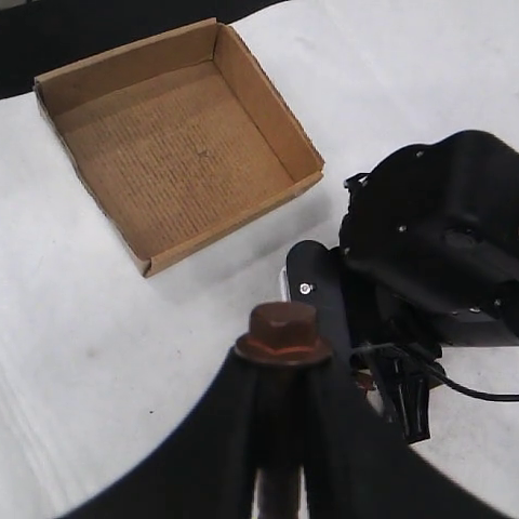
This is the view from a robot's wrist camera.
Q: Judging by the image, how wide do you think the cardboard box is in centimeters? Answer in a sentence.
A: It measures about 16 centimeters.
Q: Check which of the cardboard box and the bolt is farther from the camera. Answer in a sentence.
A: The more distant is the cardboard box.
